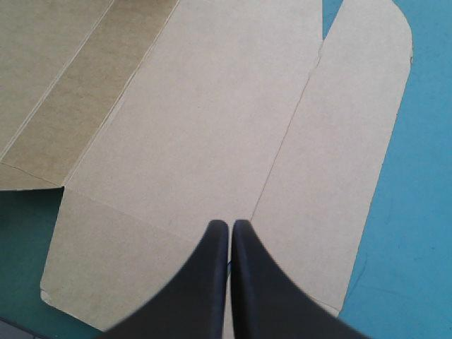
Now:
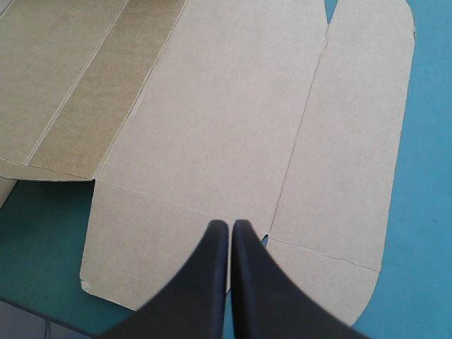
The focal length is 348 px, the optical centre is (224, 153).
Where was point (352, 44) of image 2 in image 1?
[344, 63]
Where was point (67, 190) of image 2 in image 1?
[34, 196]
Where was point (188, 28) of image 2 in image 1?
[177, 31]
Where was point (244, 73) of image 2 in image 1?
[230, 85]
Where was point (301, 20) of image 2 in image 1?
[295, 33]
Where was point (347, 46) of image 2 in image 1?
[340, 65]
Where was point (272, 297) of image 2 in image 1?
on the gripper
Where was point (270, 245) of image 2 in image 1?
hidden
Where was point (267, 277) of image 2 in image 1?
on the gripper
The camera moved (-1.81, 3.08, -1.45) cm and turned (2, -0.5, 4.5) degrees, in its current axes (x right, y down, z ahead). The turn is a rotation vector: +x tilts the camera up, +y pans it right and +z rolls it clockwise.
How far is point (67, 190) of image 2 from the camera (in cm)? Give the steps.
In image 1: (34, 196)
Lens distortion: small
Corrected for the turn = (34, 196) rotated by (-2, 0.5, -4.5) degrees = (41, 223)
Disparity in y = 223 - 190 = 33 px
Pixels from centre = 223 - 153 = 70 px
Depth = (focal length * move down - pixels from centre * move ahead) / disparity = (348 * 3.08 - 70 * (-1.45)) / 33 = (1071.84 - (-101.5)) / 33 = 1173.34 / 33 = 35.6 cm
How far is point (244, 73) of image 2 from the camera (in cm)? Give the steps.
In image 1: (230, 85)
Lens distortion: small
Corrected for the turn = (230, 85) rotated by (-2, 0.5, -4.5) degrees = (228, 97)
Disparity in y = 97 - 73 = 24 px
Pixels from centre = 97 - 153 = -56 px
Depth = (focal length * move down - pixels from centre * move ahead) / disparity = (348 * 3.08 - (-56) * (-1.45)) / 24 = (1071.84 - 81.2) / 24 = 990.64 / 24 = 41.3 cm
